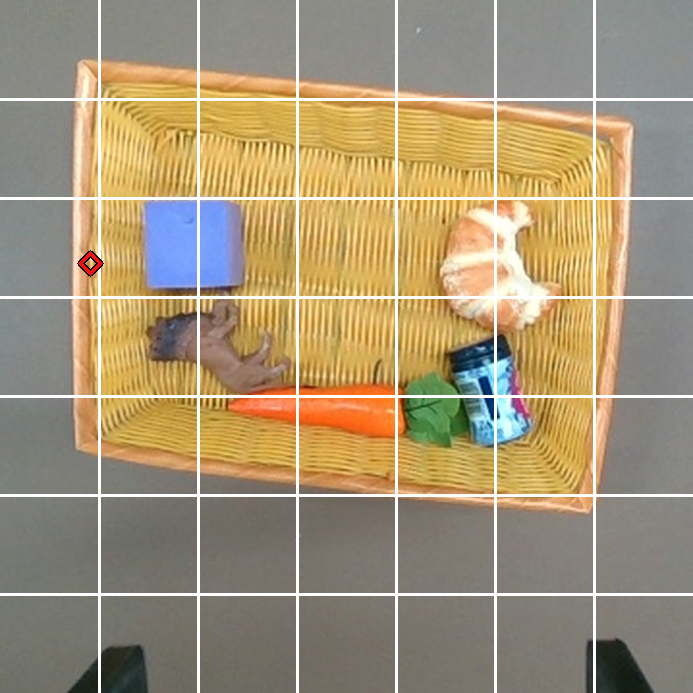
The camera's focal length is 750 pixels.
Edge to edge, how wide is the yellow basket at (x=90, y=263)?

About 15.6 in.

